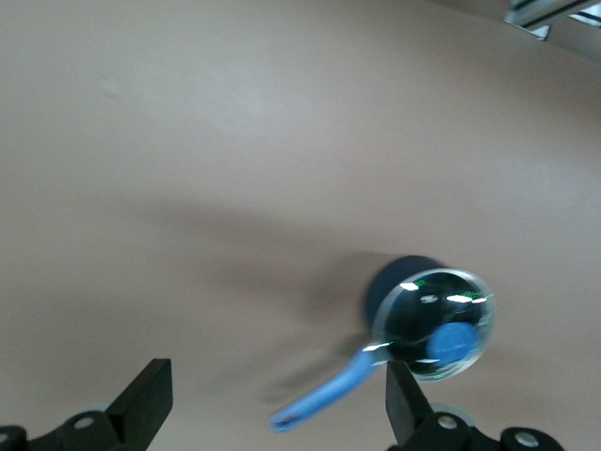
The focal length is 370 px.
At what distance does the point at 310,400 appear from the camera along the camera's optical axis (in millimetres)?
488

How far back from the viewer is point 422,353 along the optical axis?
0.494m

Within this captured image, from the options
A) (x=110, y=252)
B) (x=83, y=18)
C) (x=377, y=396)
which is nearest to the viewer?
(x=83, y=18)

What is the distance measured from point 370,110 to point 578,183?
1.206ft

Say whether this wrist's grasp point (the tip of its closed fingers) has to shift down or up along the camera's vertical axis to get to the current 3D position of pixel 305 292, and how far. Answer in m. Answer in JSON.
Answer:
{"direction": "down", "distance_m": 0.033}

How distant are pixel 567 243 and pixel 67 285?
0.774 m

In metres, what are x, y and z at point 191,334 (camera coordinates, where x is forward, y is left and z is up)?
(0.539, 0.167, -0.155)

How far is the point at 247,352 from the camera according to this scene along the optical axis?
22.05 inches

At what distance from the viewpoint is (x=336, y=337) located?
22.70 inches

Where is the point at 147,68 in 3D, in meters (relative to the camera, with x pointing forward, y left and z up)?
(0.451, 0.194, 0.201)

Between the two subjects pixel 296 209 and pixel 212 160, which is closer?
pixel 212 160

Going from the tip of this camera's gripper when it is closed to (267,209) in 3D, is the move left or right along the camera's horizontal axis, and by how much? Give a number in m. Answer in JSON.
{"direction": "left", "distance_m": 0.041}

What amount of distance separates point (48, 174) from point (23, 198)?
45 millimetres

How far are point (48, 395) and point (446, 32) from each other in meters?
0.766

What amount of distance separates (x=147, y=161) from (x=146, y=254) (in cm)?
12.8

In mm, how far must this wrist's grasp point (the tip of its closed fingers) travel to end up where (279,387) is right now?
460

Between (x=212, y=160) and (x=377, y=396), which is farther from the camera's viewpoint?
(x=377, y=396)

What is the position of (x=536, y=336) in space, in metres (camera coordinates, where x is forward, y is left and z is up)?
(0.637, -0.412, -0.189)

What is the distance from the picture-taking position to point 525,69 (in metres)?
0.521

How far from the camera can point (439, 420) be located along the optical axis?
10.4 centimetres

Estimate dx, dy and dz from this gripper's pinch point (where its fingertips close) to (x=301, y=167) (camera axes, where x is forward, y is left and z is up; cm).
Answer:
(34.4, -0.8, 14.8)

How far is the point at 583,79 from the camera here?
53.7 centimetres

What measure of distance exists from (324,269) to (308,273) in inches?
0.98

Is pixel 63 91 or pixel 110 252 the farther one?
pixel 110 252

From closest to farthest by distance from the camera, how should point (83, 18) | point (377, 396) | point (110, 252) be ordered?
1. point (83, 18)
2. point (110, 252)
3. point (377, 396)

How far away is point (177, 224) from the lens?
1.641ft

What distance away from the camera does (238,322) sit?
0.547 meters
